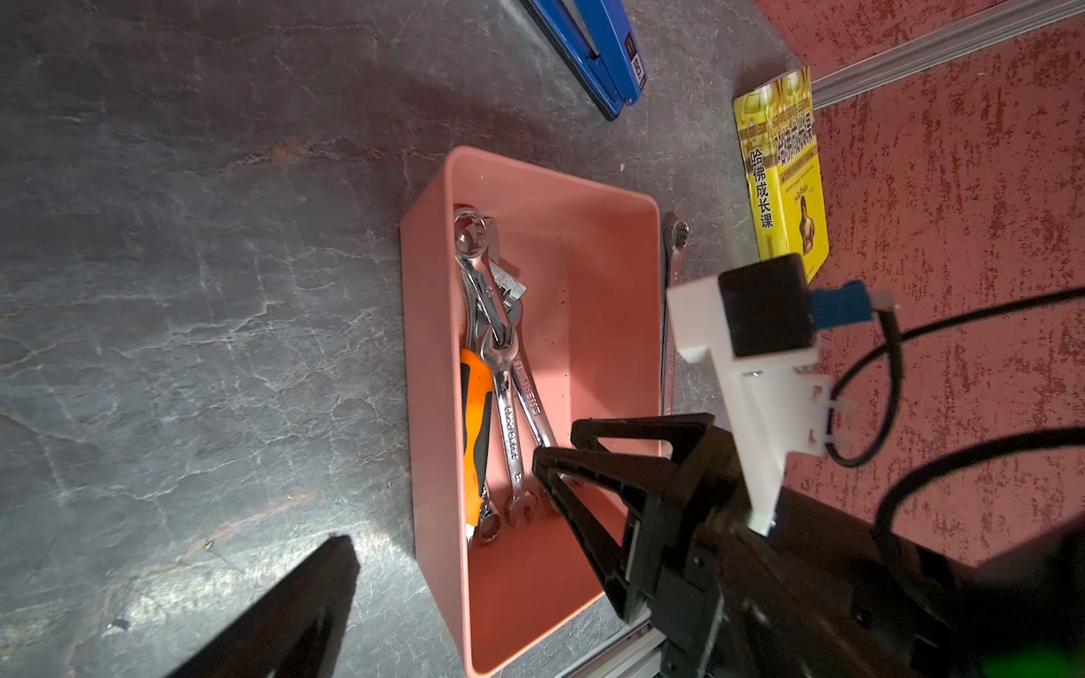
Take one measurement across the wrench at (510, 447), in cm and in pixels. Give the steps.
Physical span ≈ 13.0 cm
Edge pixels: (498, 344), (519, 519)
Span in the image = √((519 − 498)² + (519 − 344)²) = 176 px
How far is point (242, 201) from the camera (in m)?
0.187
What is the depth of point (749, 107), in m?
0.484
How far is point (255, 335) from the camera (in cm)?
19.2
